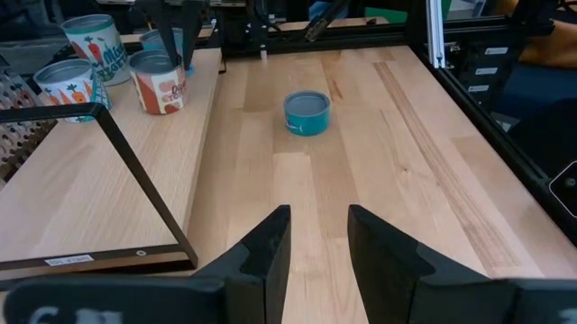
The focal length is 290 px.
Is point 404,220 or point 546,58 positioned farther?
point 546,58

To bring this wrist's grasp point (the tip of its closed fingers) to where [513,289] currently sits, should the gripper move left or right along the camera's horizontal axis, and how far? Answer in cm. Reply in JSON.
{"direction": "right", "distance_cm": 1.7}

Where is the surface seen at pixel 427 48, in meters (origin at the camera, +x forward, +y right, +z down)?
(0.577, 0.272, -0.233)

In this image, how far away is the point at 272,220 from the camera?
8.9 cm

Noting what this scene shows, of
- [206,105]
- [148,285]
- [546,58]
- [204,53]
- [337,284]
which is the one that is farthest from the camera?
[546,58]

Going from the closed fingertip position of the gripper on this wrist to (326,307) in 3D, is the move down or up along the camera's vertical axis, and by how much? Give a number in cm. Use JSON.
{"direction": "down", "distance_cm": 10.4}

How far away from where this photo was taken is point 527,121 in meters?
0.648

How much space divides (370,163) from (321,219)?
105 millimetres

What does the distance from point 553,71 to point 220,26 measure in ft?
3.802

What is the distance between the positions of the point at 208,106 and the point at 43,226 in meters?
0.224

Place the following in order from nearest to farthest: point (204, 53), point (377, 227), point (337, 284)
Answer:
point (377, 227) < point (337, 284) < point (204, 53)

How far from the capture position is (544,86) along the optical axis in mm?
982

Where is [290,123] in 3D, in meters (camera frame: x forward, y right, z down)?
(0.403, -0.001, -0.057)

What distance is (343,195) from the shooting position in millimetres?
328

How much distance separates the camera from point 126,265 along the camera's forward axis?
0.875 feet

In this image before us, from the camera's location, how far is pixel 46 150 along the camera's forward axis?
348mm

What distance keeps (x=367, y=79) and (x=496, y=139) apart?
0.223m

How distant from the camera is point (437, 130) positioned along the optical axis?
0.406 m

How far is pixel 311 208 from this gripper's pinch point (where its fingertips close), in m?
0.210

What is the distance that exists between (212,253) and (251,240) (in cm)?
23.3

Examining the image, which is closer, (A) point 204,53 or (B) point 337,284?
(B) point 337,284

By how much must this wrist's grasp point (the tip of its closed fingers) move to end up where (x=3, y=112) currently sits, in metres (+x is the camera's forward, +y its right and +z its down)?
(0.037, -0.156, -0.046)

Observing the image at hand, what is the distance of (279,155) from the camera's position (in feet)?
1.248

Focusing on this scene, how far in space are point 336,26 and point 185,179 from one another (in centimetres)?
51.1

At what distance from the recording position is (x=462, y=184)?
0.334 metres

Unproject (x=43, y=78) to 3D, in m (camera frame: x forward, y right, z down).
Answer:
(0.352, -0.302, -0.105)

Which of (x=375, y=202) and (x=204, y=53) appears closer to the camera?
(x=375, y=202)
